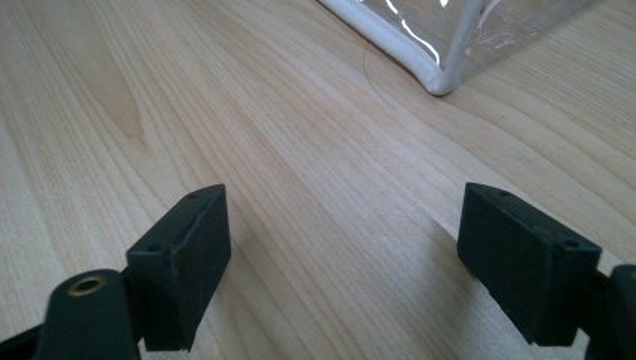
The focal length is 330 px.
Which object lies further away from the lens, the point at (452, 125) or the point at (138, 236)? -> point at (452, 125)
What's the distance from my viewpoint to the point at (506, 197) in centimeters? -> 7.7
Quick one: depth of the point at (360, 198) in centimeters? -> 11.3
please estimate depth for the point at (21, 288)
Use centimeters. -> 9.7
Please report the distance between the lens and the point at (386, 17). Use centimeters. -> 16.1
